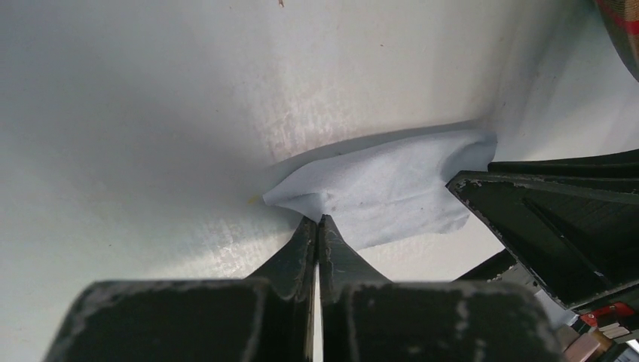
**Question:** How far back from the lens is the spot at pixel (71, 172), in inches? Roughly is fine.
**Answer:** 4 inches

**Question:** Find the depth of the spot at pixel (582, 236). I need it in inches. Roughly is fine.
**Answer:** 6 inches

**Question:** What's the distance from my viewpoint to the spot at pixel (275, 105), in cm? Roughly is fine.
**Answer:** 11 centimetres

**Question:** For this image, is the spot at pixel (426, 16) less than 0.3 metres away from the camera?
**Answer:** yep

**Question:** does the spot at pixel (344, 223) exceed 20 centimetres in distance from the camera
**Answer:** nope

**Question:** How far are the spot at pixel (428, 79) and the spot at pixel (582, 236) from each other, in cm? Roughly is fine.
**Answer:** 10 centimetres

